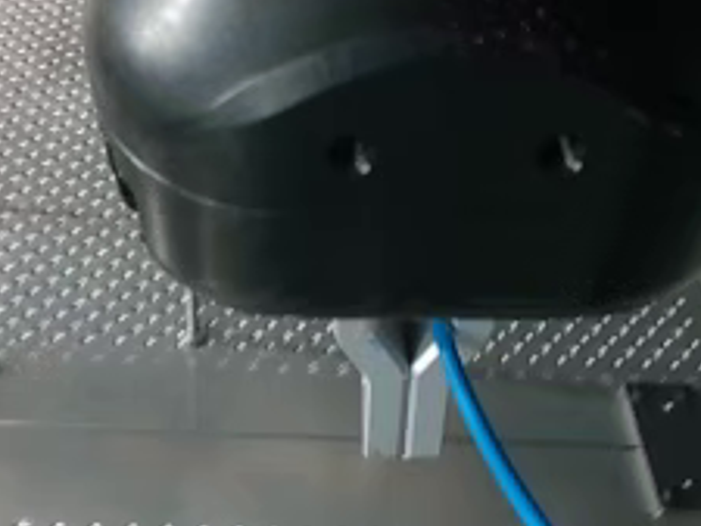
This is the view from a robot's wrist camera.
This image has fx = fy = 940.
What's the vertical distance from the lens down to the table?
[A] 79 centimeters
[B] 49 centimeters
B
